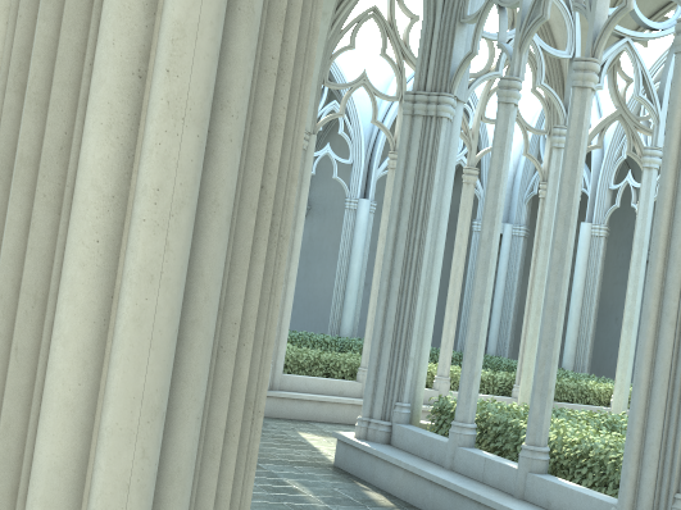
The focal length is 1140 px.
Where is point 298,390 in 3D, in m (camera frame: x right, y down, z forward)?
(-0.60, 1.95, 16.52)

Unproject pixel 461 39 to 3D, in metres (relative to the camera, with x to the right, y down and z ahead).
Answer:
(1.28, -2.28, 11.96)

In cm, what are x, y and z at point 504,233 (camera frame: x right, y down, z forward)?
(390, -50, 2679)

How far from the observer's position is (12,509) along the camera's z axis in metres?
2.37

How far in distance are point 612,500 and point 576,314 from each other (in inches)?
614

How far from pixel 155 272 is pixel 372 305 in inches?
580

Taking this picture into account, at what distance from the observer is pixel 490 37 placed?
40.5 feet

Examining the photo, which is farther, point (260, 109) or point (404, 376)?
point (404, 376)

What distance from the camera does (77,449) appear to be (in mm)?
2315

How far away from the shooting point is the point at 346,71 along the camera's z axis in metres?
26.9

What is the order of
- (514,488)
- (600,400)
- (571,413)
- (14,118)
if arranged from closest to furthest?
1. (14,118)
2. (514,488)
3. (571,413)
4. (600,400)

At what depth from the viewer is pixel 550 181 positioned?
41.8ft

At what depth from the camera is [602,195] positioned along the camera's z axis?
23.6m

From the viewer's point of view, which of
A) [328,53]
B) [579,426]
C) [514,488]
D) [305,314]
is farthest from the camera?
[305,314]

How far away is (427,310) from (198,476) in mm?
9675

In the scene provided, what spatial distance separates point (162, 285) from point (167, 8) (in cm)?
55

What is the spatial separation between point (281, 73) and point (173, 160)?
43 centimetres

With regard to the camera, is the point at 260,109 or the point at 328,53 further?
the point at 328,53

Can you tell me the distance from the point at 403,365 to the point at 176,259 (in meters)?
9.65

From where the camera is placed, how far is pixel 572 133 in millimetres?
9389

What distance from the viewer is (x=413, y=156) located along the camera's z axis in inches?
472

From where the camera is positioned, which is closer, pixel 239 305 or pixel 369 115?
pixel 239 305

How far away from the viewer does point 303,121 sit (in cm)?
269
